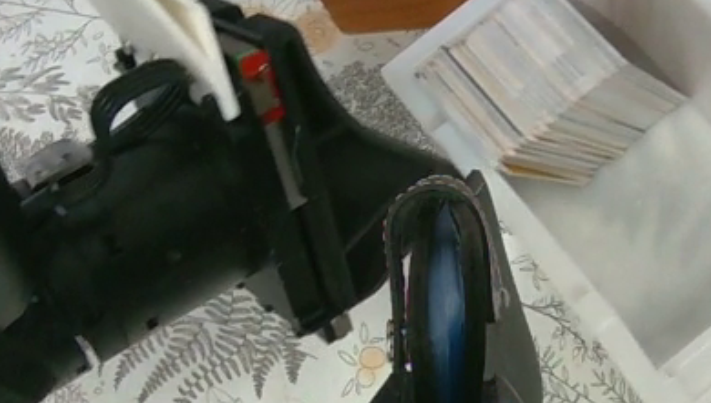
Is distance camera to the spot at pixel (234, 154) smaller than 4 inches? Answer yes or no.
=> No.
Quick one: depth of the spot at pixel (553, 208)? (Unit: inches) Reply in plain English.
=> Close to 14.4 inches.
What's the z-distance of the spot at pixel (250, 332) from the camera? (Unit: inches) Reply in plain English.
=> The depth is 15.7 inches.
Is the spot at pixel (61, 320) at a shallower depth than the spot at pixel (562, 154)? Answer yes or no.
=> Yes.
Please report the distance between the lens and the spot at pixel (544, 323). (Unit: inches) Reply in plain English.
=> I'd estimate 13.8 inches.
